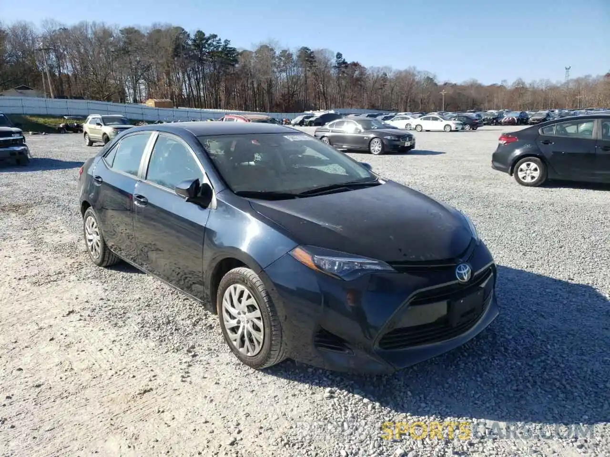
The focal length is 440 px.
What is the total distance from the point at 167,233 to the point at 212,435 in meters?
1.74

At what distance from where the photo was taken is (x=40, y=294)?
14.3ft

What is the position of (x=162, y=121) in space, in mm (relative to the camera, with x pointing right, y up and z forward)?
(-16644, 12574, 51750)

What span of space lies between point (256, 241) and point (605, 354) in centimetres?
262

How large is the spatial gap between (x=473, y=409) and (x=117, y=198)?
142 inches

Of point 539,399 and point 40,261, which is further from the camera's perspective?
point 40,261

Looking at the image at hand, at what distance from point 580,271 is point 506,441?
3081 millimetres

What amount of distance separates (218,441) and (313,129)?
40.2 m

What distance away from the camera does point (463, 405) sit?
267 cm

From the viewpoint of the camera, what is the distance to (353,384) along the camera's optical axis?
2896 millimetres

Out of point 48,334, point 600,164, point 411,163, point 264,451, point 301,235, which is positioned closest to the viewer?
point 264,451

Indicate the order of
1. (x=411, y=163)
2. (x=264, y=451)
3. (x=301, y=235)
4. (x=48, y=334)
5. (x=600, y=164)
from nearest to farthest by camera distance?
(x=264, y=451) < (x=301, y=235) < (x=48, y=334) < (x=600, y=164) < (x=411, y=163)

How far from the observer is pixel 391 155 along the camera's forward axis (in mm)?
17734

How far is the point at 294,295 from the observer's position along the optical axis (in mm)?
2664

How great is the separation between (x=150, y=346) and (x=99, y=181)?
2.22 meters

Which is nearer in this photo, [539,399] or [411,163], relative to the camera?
[539,399]

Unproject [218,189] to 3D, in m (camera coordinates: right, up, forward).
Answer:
(-0.65, 0.29, 3.34)

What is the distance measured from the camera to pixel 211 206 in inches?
130

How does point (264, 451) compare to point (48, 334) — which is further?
point (48, 334)

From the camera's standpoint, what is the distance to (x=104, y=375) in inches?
119

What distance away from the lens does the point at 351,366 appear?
2605mm

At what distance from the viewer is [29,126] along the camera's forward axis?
131 feet

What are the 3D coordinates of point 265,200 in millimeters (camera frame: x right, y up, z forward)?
(-289, 205, 3250)
